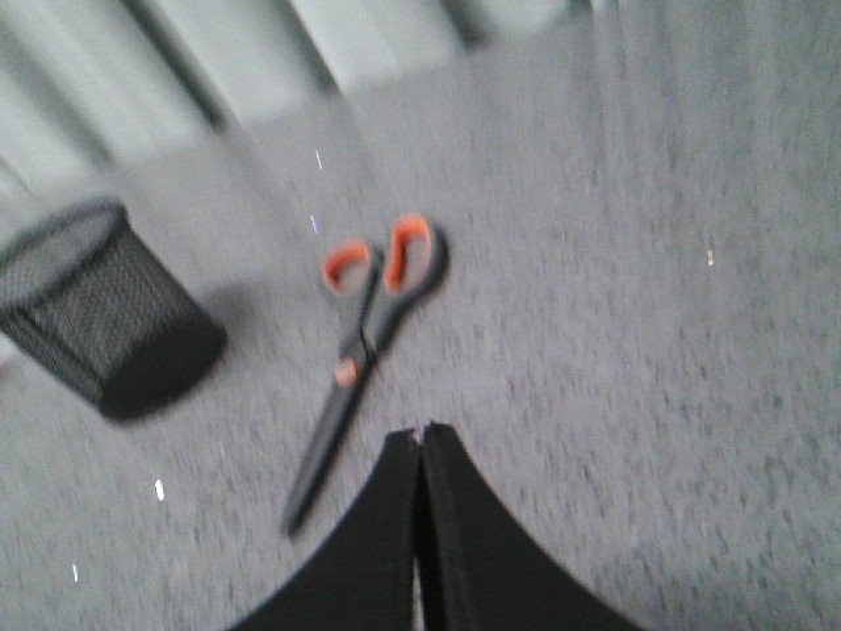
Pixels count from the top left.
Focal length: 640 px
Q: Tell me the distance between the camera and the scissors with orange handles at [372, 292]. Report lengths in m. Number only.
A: 0.346
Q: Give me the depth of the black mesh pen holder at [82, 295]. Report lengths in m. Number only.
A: 0.302
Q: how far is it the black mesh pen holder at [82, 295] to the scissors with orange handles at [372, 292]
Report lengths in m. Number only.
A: 0.138
